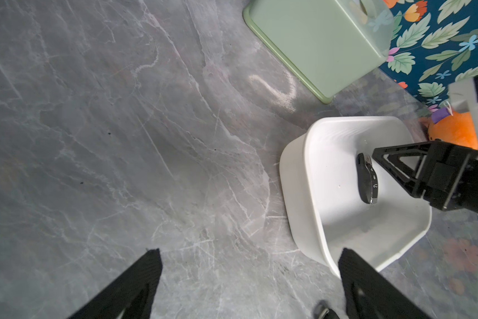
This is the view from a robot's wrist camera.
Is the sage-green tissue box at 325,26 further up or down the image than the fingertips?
up

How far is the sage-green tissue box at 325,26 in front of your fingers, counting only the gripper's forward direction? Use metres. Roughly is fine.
0.21

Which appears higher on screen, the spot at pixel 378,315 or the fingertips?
the fingertips

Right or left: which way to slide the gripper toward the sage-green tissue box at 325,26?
right

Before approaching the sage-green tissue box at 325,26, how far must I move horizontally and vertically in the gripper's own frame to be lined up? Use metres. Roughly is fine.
0.09 right and 0.11 up

